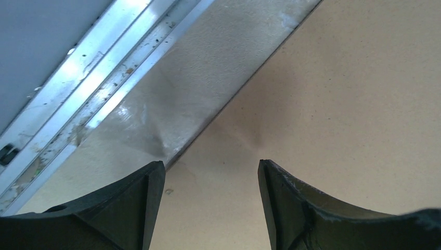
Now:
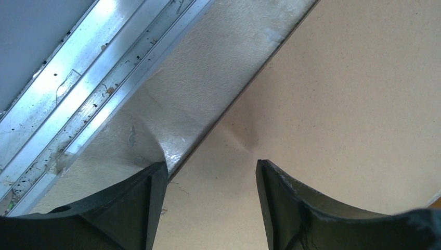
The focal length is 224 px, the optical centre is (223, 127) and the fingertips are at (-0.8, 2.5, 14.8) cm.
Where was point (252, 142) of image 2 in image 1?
[262, 129]
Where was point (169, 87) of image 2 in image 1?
[182, 67]
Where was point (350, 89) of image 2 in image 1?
[370, 82]
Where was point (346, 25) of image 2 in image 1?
[367, 12]
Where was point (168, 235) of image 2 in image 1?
[172, 217]
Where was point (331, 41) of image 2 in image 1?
[350, 28]
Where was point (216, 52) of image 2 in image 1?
[229, 35]
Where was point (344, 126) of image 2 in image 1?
[362, 122]
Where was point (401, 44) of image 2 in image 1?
[431, 35]
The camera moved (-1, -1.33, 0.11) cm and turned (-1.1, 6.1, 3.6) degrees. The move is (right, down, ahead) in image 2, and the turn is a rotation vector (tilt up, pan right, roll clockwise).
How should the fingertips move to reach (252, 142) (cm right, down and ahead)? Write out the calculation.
In image 1: (262, 129)
Lens distortion: small
Corrected for the turn = (262, 129) rotated by (1.1, -6.1, -3.6) degrees = (238, 123)
Parallax in y = 123 - 142 = -19 px
Pixels from centre = 123 - 127 = -4 px
Depth = (focal length * move down - pixels from centre * move ahead) / parallax = (224 * (-1.33) - (-4) * 0.11) / (-19) = (-297.92 - (-0.44)) / (-19) = -297.48 / (-19) = 15.7 cm
Right of the camera = (x - centre x) * depth / focal length = (252 - 223) * 15.7 / 224 = 2.0 cm
Down from the camera = (y - centre y) * depth / focal length = (142 - 127) * 15.7 / 224 = 1.1 cm
From the fingertips = (right, down, depth) - fingertips = (2.0, 1.1, 15.7) - (-0.8, 2.5, 14.8) = (2.8, -1.4, 0.9) cm
Is that point where the fingertips would close? no
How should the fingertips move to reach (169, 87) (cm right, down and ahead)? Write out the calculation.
In image 1: (182, 67)
Lens distortion: small
Corrected for the turn = (182, 67) rotated by (1.1, -6.1, -3.6) degrees = (152, 64)
Parallax in y = 64 - 87 = -23 px
Pixels from centre = 64 - 127 = -63 px
Depth = (focal length * move down - pixels from centre * move ahead) / parallax = (224 * (-1.33) - (-63) * 0.11) / (-23) = (-297.92 - (-6.93)) / (-23) = -290.99 / (-23) = 12.7 cm
Right of the camera = (x - centre x) * depth / focal length = (169 - 223) * 12.7 / 224 = -3.1 cm
Down from the camera = (y - centre y) * depth / focal length = (87 - 127) * 12.7 / 224 = -2.3 cm
From the fingertips = (right, down, depth) - fingertips = (-3.1, -2.3, 12.7) - (-0.8, 2.5, 14.8) = (-2.3, -4.8, -2.1) cm
Is that point where the fingertips would close? no
